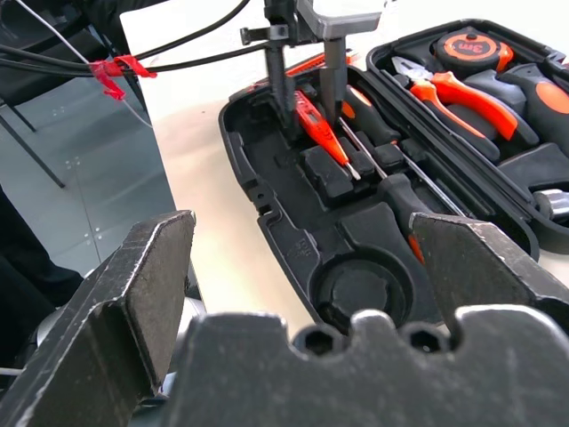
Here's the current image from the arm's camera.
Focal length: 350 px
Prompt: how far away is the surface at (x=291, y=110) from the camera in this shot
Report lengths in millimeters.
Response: ~263 millimeters

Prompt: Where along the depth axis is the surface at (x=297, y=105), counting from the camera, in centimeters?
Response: ~27.0 centimeters

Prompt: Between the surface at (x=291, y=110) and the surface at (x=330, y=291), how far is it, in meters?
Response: ~0.141 meters

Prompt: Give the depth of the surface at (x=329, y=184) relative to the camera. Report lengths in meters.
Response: ~0.232 meters

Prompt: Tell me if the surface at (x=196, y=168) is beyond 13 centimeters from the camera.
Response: Yes

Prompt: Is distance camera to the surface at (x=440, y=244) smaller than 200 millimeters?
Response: Yes

